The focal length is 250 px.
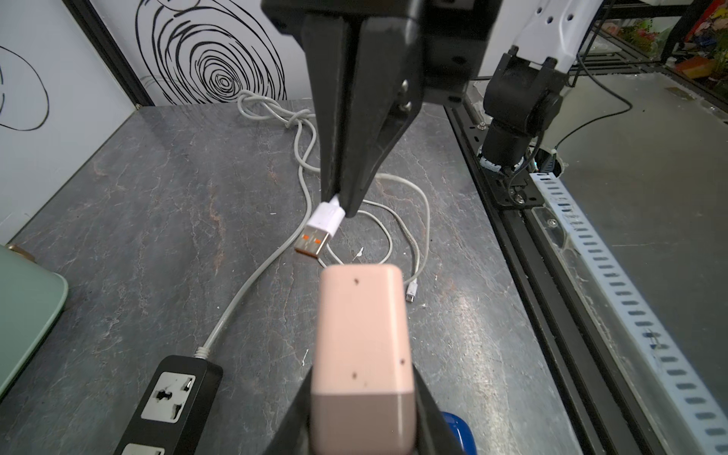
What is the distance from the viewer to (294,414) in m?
0.065

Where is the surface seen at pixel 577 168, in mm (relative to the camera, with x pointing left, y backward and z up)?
(-353, -416, 93)

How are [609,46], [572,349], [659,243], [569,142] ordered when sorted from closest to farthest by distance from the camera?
[572,349] → [659,243] → [569,142] → [609,46]

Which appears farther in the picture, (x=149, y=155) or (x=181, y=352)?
(x=149, y=155)

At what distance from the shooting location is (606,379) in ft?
0.821

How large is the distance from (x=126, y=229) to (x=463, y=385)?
1.609ft

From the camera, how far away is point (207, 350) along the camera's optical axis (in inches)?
10.43

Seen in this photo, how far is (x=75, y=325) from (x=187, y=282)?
12.3cm

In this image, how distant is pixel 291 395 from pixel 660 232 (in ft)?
1.635

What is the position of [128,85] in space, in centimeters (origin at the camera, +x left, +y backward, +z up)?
(54.9, -60.0, 31.9)

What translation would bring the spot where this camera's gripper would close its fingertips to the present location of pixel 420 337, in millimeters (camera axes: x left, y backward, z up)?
(-64, -181, -59)

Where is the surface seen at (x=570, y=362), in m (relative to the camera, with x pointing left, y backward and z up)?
(-0.212, -0.258, -0.126)

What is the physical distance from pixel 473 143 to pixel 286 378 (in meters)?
0.443

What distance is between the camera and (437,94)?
0.142 metres

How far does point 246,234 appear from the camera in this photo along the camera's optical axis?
0.366 metres

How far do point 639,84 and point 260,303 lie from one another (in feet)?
2.899

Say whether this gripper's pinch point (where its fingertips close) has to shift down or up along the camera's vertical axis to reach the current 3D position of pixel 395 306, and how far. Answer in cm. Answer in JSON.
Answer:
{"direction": "up", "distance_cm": 3.0}

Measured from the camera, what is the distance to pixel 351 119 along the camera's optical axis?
0.112 metres

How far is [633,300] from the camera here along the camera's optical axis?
288 millimetres

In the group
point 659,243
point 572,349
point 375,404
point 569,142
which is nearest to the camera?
point 375,404

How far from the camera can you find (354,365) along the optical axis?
65 millimetres

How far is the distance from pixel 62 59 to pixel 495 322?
2.774 ft

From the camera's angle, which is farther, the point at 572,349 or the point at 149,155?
the point at 149,155

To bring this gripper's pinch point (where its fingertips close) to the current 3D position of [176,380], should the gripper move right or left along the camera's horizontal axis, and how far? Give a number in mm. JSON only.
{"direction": "left", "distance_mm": 168}

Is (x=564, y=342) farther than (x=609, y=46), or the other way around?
(x=609, y=46)

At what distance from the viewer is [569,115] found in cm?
50.8

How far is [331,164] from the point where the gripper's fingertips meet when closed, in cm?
8.6
